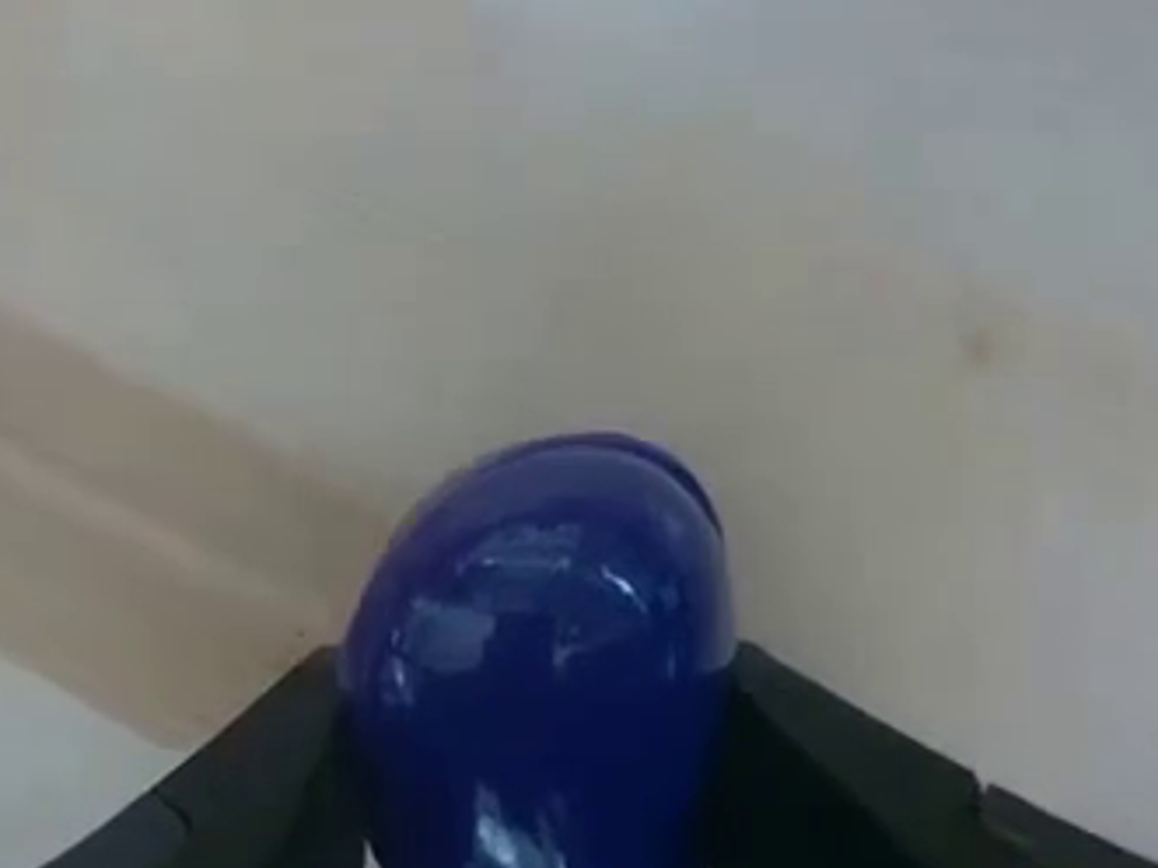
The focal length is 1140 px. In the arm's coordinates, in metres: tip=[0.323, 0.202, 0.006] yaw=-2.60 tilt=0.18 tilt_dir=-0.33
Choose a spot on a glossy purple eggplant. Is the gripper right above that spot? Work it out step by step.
Glossy purple eggplant: at (537, 652)
Where the gripper would land: (531, 683)
Error right in the image ≈ 0.001 m
Error up in the image ≈ 0.011 m
Image right, in the arm's axes = (cos(yaw), sin(yaw)) = (cos(-2.60), sin(-2.60)) = (-0.857, -0.516)
Image up, in the arm's axes = (-sin(yaw), cos(yaw)) = (0.516, -0.857)
Move = error right * image right + error up * image up = 0.001 * (-0.857, -0.516) + 0.011 * (0.516, -0.857) = (0.005, -0.010) m
Target = tip + move = (0.323, 0.202) + (0.005, -0.010) = (0.328, 0.192) m
Length of the move = sqrt(0.005^2 + (-0.010)^2) = 0.011 m
Lined up (within 0.02 m)? 0.011 < 0.02, so yes
